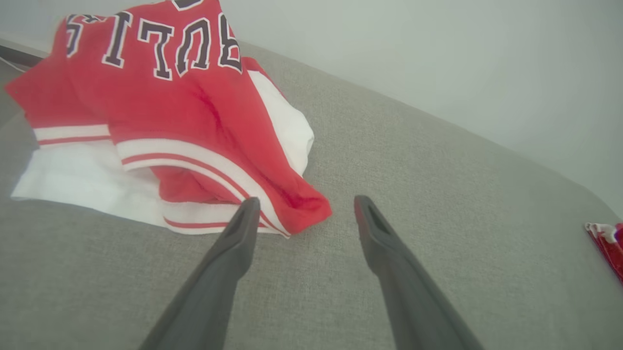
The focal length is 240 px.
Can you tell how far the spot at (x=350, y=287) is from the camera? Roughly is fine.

0.18 m

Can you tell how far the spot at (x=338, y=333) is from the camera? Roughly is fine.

0.16 m

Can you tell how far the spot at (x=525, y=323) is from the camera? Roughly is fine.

0.22 m

